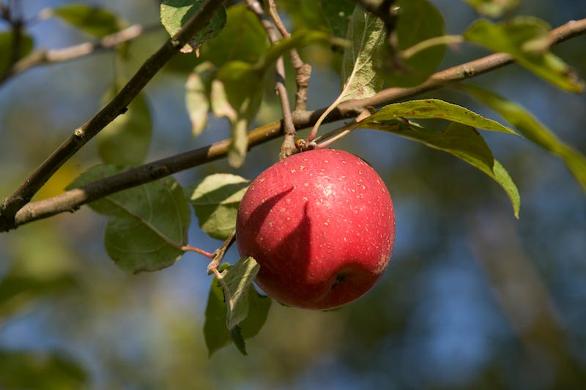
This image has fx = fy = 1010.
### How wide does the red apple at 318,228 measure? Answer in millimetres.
It's about 68 mm across.

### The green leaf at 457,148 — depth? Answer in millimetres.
Maybe 441 mm.

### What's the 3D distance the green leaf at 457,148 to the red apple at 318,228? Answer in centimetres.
The distance is about 7 cm.

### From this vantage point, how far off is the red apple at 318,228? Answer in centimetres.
Looks like 42 cm.

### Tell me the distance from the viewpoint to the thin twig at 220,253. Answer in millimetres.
Close to 452 mm.

